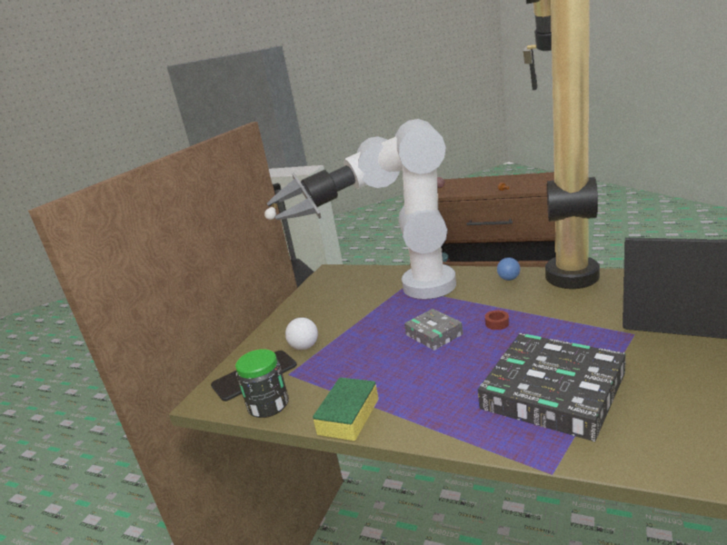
<question>What's the range from the camera to the point at (545, 333)? Say it as you would aloud.</question>
<answer>one hundred six centimetres</answer>
<question>What is the depth value of the jar at pixel (262, 383)? Say it as you would aloud.</question>
<answer>ninety-three centimetres</answer>
<question>Give the depth of the ball at pixel (301, 333) relative to the camera. Say it as you would aloud.</question>
<answer>one hundred eleven centimetres</answer>
<question>Is the separation between the box at pixel (554, 385) and the camera under 190 centimetres? (yes/no)</question>
<answer>yes</answer>
<question>Distance of the point at (556, 216) from the lens? Say it as you would aloud.</question>
<answer>one hundred fifteen centimetres</answer>
<question>Which is closest to the camera between the point at (493, 393) and the point at (325, 181)?</question>
<answer>the point at (493, 393)</answer>
